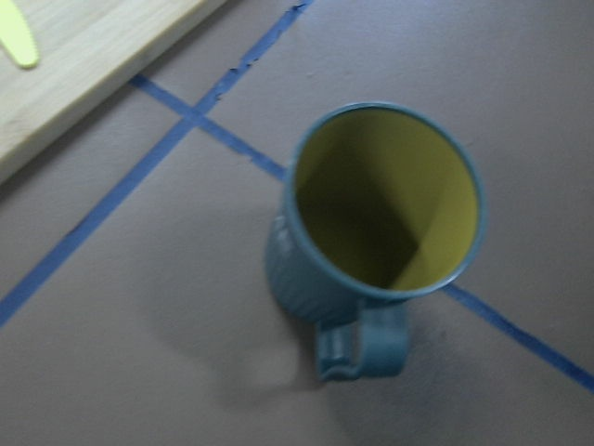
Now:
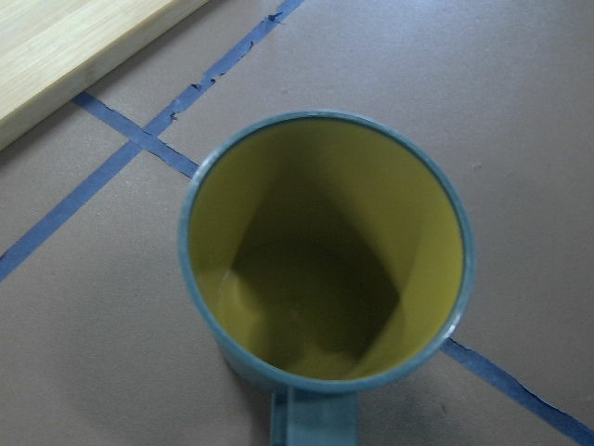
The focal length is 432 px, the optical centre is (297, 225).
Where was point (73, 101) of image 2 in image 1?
[130, 83]
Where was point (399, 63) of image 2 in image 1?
[404, 52]
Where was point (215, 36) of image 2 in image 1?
[246, 24]
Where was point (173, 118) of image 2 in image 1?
[217, 99]
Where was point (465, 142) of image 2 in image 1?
[459, 123]
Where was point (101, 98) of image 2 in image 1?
[153, 79]
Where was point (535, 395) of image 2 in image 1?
[511, 324]
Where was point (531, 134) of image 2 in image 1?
[512, 117]
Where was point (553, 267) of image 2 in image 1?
[527, 227]
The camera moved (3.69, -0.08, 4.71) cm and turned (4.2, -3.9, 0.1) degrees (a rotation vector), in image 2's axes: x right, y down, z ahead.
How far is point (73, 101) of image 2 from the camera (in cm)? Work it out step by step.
Match in image 1: (130, 83)
Lens distortion: small
Without the rotation = (130, 83) rotated by (-4.2, 3.9, -0.1) degrees = (166, 120)
Parallax in x = 166 − 73 = 93 px
Pixels from centre = 166 − 297 = -131 px
Depth = (focal length × move right − pixels from centre × move ahead) ÷ parallax = (432 × 3.69 − (-131) × 4.71) ÷ 93 = (1594.08 − (-617.01)) ÷ 93 = 2211.09 ÷ 93 = 23.8 cm
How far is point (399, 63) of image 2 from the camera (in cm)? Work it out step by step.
Match in image 1: (404, 52)
Lens distortion: small
Without the rotation = (404, 52) rotated by (-4.2, 3.9, -0.1) degrees = (432, 85)
Parallax in x = 432 − 399 = 33 px
Pixels from centre = 432 − 297 = 135 px
Depth = (focal length × move right − pixels from centre × move ahead) ÷ parallax = (432 × 3.69 − 135 × 4.71) ÷ 33 = (1594.08 − 635.85) ÷ 33 = 958.23 ÷ 33 = 29.0 cm
